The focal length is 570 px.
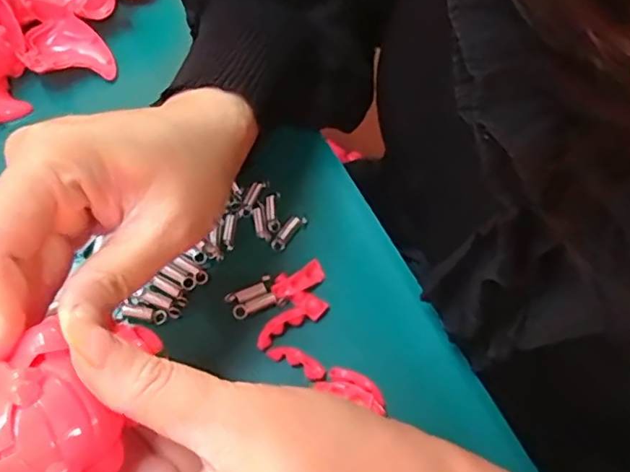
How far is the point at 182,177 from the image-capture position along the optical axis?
0.210m

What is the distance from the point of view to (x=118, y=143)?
0.654 feet

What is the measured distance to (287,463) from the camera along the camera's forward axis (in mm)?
160

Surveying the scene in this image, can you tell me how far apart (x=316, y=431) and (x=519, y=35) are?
0.141 m

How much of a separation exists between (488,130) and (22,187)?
0.494 feet

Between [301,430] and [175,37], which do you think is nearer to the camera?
[301,430]

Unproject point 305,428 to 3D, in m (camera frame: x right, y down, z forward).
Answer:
(-0.003, 0.056, 0.166)

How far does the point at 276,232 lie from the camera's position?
0.317m

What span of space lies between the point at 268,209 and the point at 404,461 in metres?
0.180

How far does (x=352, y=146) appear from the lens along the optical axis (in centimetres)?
33.1

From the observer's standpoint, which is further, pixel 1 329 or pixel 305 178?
pixel 305 178

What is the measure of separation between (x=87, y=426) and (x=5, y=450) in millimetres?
25

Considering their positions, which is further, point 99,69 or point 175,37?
point 175,37

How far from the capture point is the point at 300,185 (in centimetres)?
33.1

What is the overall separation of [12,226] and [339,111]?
0.205 metres

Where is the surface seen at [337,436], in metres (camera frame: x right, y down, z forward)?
(0.006, 0.059, 0.169)

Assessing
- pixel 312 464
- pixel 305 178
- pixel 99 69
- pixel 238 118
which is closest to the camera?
pixel 312 464

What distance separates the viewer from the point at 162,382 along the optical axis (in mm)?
165

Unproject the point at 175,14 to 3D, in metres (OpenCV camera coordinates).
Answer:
(-0.127, -0.201, 0.509)

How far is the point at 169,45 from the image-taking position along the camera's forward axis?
51.7 centimetres

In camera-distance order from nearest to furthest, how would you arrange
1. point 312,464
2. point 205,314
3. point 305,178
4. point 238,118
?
point 312,464 → point 238,118 → point 205,314 → point 305,178

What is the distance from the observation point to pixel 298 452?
6.37 inches
